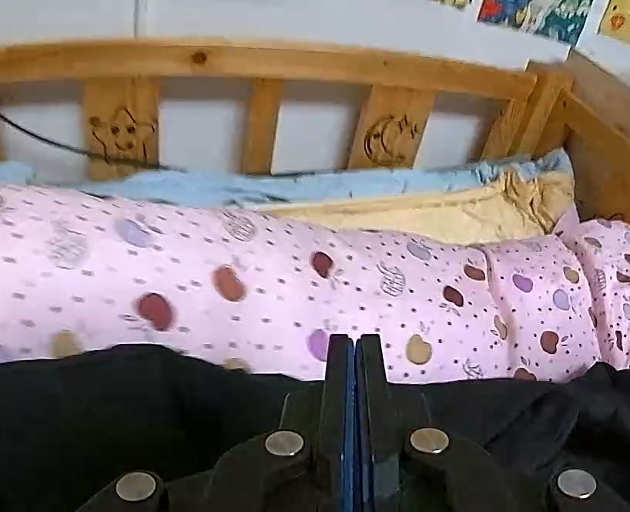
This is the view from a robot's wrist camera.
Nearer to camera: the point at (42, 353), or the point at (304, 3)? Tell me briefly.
Closer: the point at (42, 353)
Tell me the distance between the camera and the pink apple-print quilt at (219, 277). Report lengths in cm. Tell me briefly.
Around 24.3 centimeters.
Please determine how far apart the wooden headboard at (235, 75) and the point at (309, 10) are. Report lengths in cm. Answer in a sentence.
It comes to 15.0 centimeters.
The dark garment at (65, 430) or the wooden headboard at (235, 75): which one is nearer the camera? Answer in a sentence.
The dark garment is nearer the lens.
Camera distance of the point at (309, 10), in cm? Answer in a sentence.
Its depth is about 64.1 centimeters.
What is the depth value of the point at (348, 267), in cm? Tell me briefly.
29.0 centimeters or so.
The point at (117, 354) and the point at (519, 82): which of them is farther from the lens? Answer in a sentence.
The more distant is the point at (519, 82).
